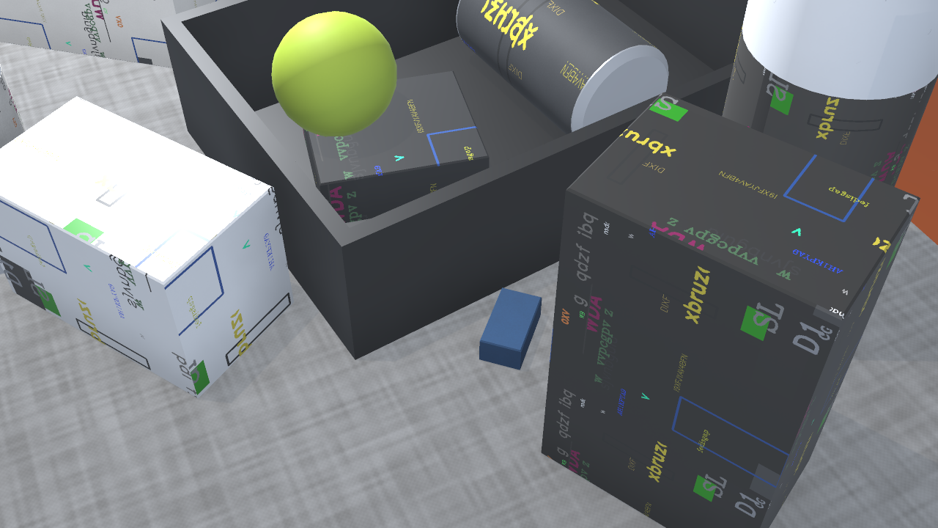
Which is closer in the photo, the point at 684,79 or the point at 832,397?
the point at 832,397

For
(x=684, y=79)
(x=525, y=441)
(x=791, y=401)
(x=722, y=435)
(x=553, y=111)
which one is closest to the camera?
(x=791, y=401)

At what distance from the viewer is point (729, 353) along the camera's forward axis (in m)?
0.342

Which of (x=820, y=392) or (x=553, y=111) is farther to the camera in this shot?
(x=553, y=111)

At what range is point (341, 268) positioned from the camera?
1.471ft

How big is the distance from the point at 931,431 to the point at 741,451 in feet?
0.470

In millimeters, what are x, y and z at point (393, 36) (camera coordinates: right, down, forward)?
(-46, -138, 636)

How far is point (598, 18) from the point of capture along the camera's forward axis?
56.4 centimetres

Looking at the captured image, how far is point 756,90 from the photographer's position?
1.330ft

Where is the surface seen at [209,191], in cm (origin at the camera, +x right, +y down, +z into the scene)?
(-11.2, -3.1, 45.6)

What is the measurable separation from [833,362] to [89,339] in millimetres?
337

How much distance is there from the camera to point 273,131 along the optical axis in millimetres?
600

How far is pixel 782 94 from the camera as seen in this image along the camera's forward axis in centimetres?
39.5

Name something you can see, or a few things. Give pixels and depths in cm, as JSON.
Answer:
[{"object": "box", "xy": [141, 243], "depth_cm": 43.4}]

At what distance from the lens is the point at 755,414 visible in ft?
1.157

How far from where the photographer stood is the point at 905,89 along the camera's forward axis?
38.3cm

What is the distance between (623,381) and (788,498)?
108mm
